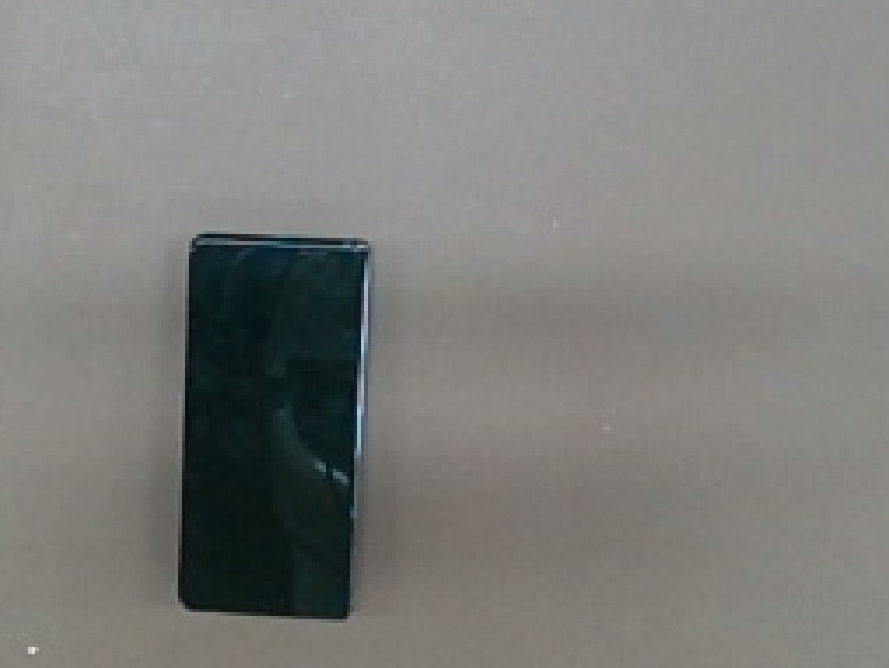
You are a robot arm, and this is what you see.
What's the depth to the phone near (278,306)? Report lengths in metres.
About 0.539 m
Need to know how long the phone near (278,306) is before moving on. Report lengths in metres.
About 0.155 m
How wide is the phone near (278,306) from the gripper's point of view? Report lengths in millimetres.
About 69 mm
